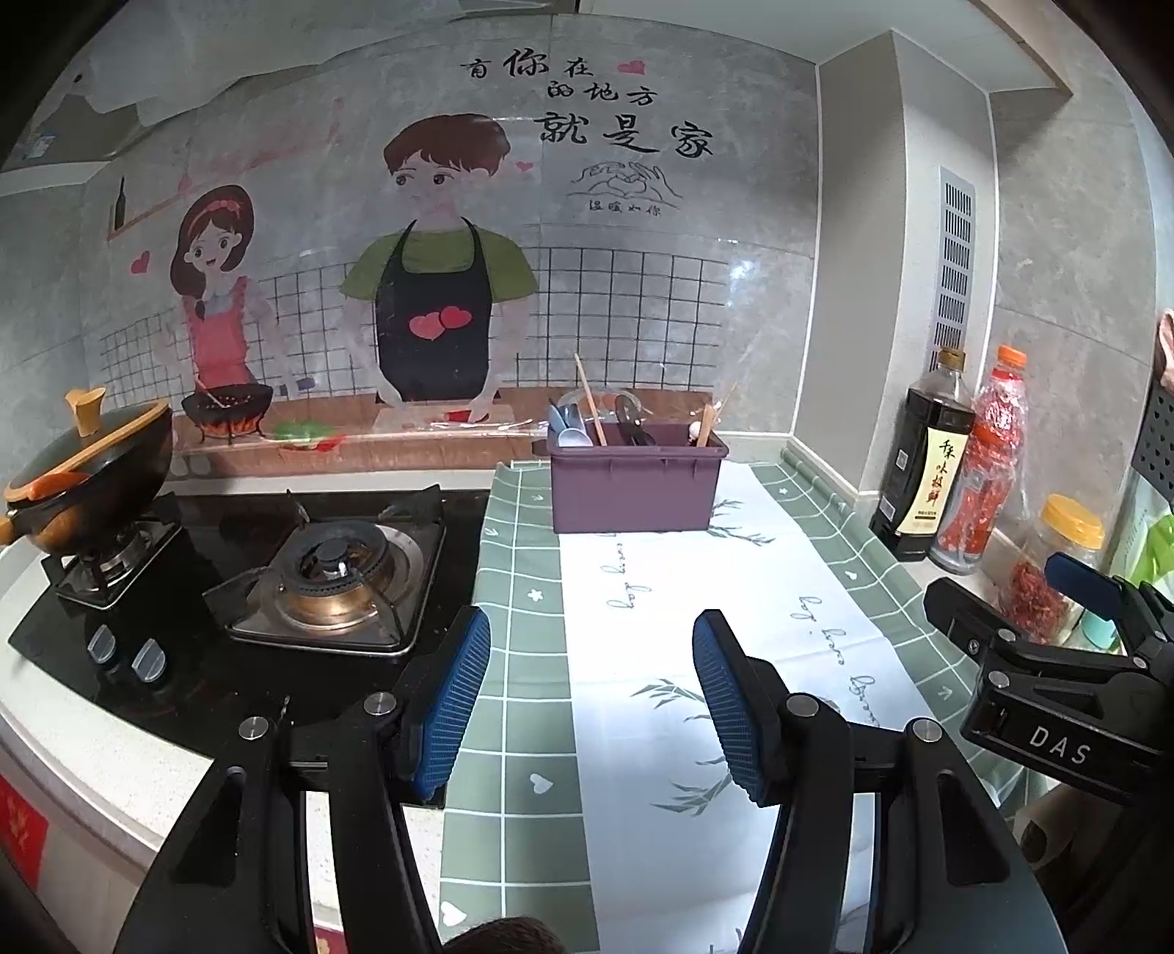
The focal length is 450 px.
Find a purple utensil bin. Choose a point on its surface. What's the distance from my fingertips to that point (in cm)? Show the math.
Where the fingertips would meet: at (588, 614), depth ~ 13.1 cm
Purple utensil bin: at (617, 488), depth ~ 48.3 cm
Forward = object depth - fingertip depth = 48.3 - 13.1 = 35.2 cm
Right of the fingertips ~ 3.1 cm
Down from the fingertips ~ -4.3 cm
Total distance = sqrt(forward**2 + right**2 + down**2) = sqrt(35.2**2 + 3.1**2 + (-4.3)**2) = 35.6 cm
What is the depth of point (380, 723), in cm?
6.8
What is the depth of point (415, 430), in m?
0.623
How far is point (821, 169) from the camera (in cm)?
47.0
